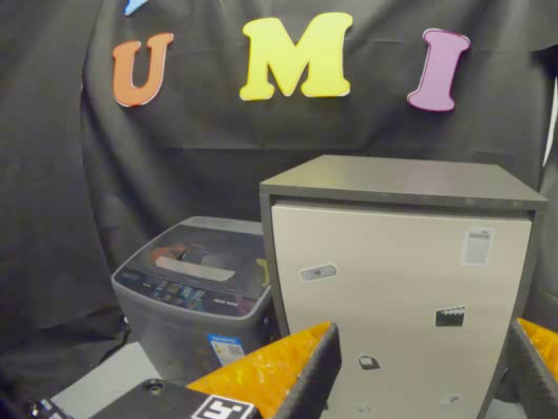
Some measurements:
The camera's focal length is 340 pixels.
### Camera-to-spot at (396, 413) range?
~0.60 m

### The spot at (492, 15) vs the spot at (465, 222): how much deeper into the scene is the first?
~0.34 m

### Does the camera see the tall silver cabinet at (404, 307) from a shorter distance than the spot at (367, 115)?
yes

### Relative to the camera, is the small grey top-loading washing machine at (194, 290) farther off than the spot at (438, 211)?
yes

